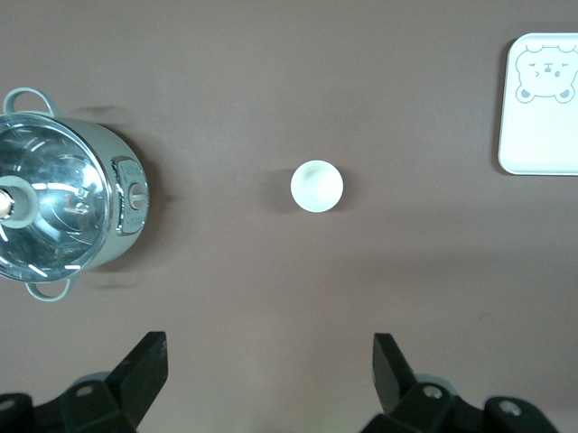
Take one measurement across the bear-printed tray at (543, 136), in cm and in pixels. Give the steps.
True size ~ 22.2 cm
Opposite edges: (537, 33), (537, 174)
Apparent size = 174 - 33 = 141 px
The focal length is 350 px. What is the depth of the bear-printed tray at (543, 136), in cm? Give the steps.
Distance from the camera = focal length * true size / apparent size = 350 * 22.2 / 141 = 55.1 cm
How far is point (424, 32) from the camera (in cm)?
56.3
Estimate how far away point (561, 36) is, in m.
0.55
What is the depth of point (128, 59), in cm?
58.8
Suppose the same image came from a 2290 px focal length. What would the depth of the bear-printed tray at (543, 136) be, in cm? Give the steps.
Distance from the camera = focal length * true size / apparent size = 2290 * 22.2 / 141 = 360.6 cm
